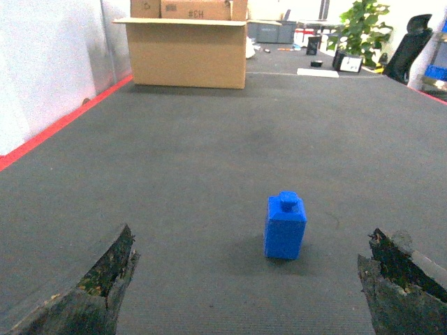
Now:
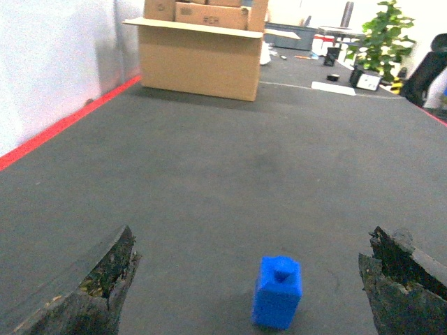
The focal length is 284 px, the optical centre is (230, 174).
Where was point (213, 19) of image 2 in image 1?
[197, 13]
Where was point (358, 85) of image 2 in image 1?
[341, 68]
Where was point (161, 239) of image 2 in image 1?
[174, 202]
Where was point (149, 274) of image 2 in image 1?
[167, 229]
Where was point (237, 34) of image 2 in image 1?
[222, 24]
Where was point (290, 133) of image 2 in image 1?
[281, 112]
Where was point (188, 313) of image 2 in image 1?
[207, 254]
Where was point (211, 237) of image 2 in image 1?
[220, 197]
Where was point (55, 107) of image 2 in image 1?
[55, 105]
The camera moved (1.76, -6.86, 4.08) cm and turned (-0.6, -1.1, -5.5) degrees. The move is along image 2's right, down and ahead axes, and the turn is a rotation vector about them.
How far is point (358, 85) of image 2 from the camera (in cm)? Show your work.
Same point in image 1: (341, 68)
Lens distortion: small
Corrected for the turn = (341, 68) rotated by (0.6, 1.1, 5.5) degrees = (358, 75)
Shift in y = 75 - 85 = -10 px
Pixels from centre = 75 - 174 = -99 px
Depth = (focal length * move down - pixels from centre * move ahead) / shift = (284 * (-6.86) - (-99) * 4.08) / (-10) = (-1948.24 - (-403.92)) / (-10) = -1544.32 / (-10) = 154.4 cm
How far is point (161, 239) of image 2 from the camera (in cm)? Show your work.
Same point in image 1: (174, 202)
Lens distortion: small
Corrected for the turn = (174, 202) rotated by (0.6, 1.1, 5.5) degrees = (177, 194)
Shift in y = 194 - 239 = -45 px
Pixels from centre = 194 - 174 = 20 px
Depth = (focal length * move down - pixels from centre * move ahead) / shift = (284 * (-6.86) - 20 * 4.08) / (-45) = (-1948.24 - 81.6) / (-45) = -2029.84 / (-45) = 45.1 cm
